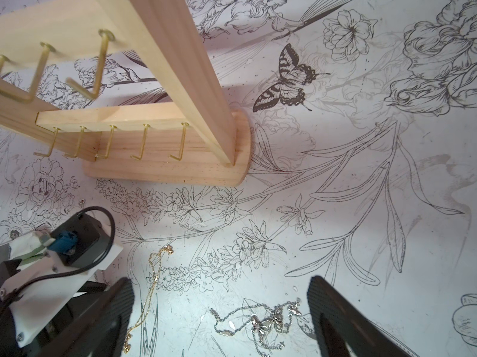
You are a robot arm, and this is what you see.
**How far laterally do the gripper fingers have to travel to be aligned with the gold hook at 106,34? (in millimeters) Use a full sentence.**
The left-right offset of the gold hook at 106,34 with respect to the end effector is 54 millimeters left.

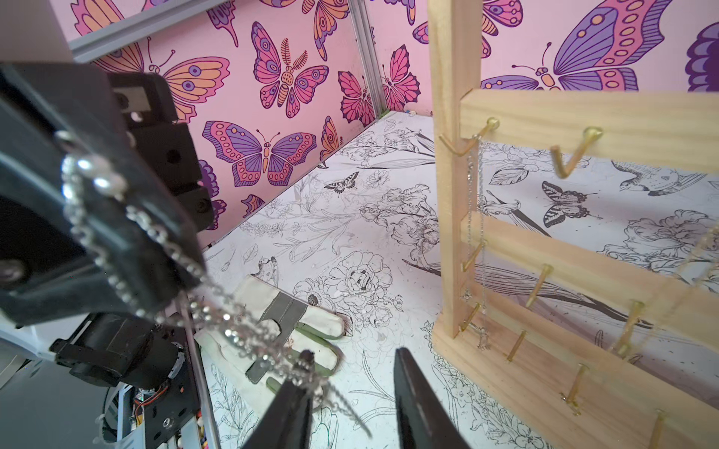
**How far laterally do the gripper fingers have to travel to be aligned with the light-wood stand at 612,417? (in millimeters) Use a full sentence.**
The left-right offset of the light-wood stand at 612,417 with respect to the end effector is 223 millimeters right.

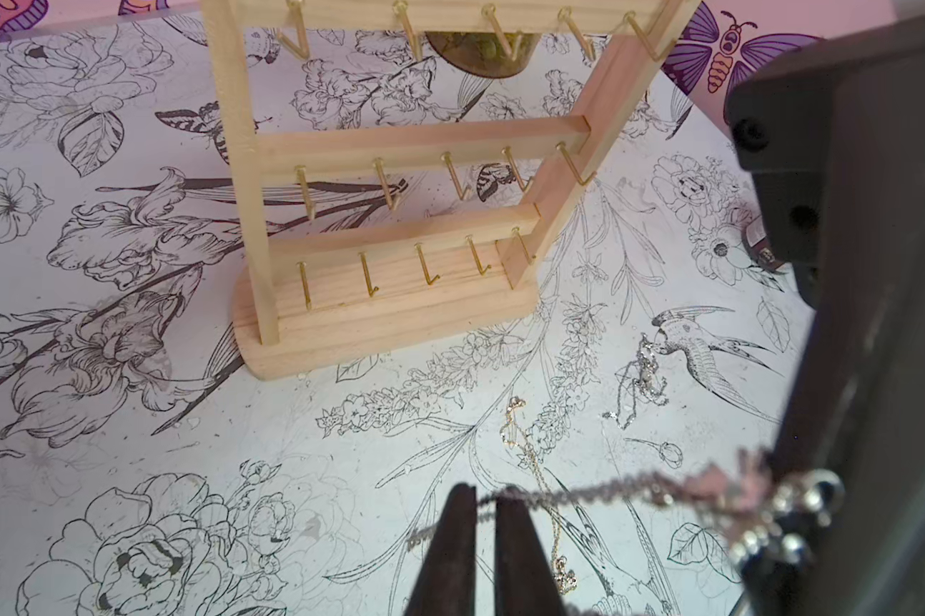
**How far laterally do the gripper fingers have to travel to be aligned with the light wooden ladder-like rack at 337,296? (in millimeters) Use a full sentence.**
The left-right offset of the light wooden ladder-like rack at 337,296 with respect to the end effector is 100 millimeters left.

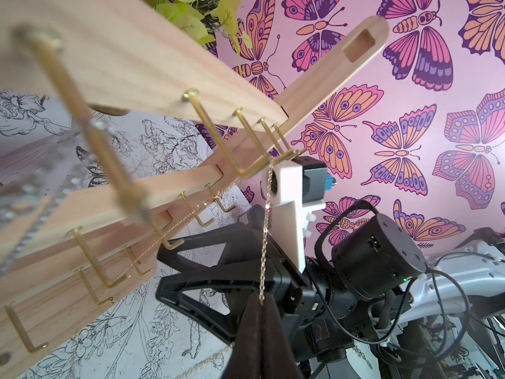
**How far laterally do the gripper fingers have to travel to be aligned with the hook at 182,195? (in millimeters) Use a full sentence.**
The left-right offset of the hook at 182,195 with respect to the end effector is 64 millimeters left.

